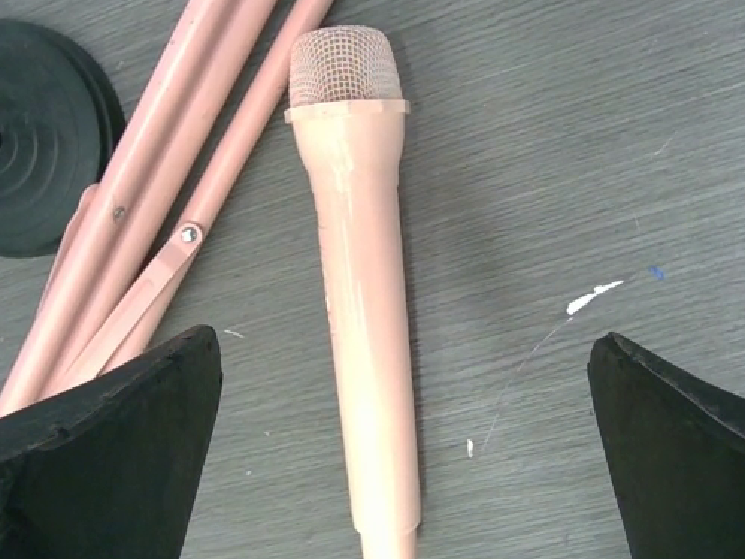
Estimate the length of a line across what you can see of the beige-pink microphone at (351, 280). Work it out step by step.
Physical span ≈ 21.8 cm
Opposite edges: (344, 26), (360, 541)
Apparent span = √((360 - 344)² + (541 - 26)²) = 515 px
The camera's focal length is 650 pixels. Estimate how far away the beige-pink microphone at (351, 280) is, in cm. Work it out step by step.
Depth = focal length · physical span / apparent span = 650 · 21.8 / 515 = 27.5 cm
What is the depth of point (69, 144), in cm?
29.0
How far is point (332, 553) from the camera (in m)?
0.32
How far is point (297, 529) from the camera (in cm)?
31.9
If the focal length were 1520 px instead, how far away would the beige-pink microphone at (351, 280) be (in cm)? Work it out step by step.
Depth = focal length · physical span / apparent span = 1520 · 21.8 / 515 = 64.3 cm
